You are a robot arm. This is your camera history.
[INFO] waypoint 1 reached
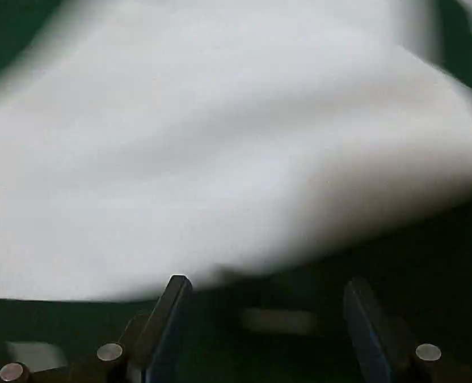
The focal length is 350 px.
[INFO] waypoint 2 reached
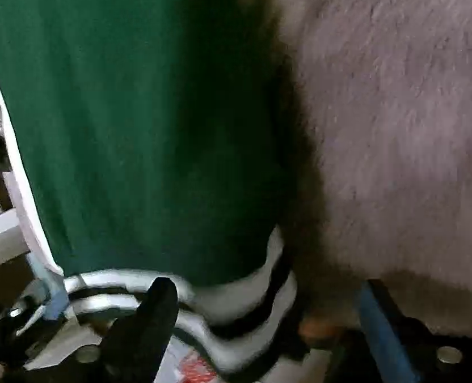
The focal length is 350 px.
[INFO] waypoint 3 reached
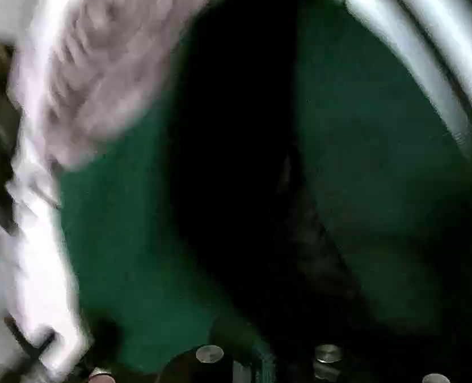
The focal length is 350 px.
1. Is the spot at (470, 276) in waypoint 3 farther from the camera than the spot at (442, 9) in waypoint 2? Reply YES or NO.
YES
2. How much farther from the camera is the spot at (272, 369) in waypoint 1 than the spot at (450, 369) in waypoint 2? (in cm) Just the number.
6.8
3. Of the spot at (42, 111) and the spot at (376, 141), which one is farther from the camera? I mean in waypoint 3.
spot at (42, 111)
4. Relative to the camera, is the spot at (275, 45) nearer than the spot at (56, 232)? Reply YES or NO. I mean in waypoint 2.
YES
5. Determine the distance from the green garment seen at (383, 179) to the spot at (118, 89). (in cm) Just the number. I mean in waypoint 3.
27.2
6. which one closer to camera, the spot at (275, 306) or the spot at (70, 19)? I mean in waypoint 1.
spot at (275, 306)
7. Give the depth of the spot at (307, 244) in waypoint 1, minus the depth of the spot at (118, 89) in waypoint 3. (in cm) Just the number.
-18.6
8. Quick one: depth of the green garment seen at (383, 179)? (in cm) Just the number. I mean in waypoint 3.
14.6
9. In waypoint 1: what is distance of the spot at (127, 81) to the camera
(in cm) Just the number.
16.9
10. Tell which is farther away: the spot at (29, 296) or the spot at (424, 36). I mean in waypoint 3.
spot at (29, 296)
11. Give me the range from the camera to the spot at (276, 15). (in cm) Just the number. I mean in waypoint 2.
12.3
